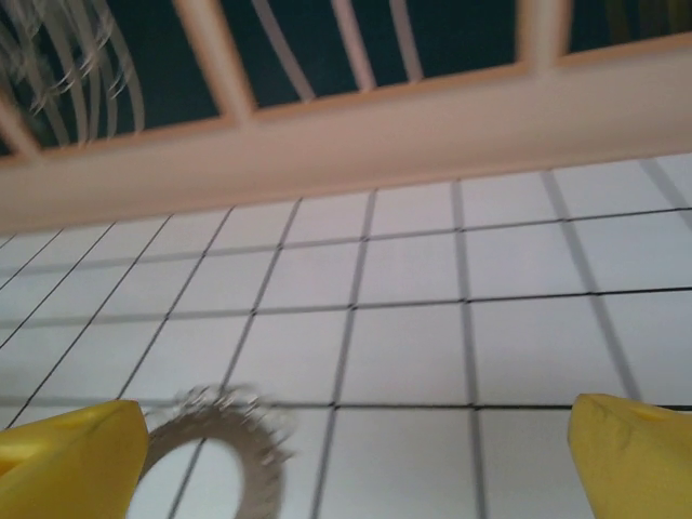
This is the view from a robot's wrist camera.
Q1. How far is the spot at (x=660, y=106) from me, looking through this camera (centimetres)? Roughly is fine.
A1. Roughly 45cm from the viewpoint.

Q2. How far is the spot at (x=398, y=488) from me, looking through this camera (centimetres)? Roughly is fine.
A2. Roughly 26cm from the viewpoint.

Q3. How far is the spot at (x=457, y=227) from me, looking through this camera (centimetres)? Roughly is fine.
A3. Roughly 44cm from the viewpoint.

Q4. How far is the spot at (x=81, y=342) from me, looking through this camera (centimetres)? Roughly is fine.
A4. Roughly 44cm from the viewpoint.

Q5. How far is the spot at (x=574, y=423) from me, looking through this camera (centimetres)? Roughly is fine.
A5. Roughly 9cm from the viewpoint.

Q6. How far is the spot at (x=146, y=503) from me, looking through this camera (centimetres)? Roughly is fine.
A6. Roughly 29cm from the viewpoint.

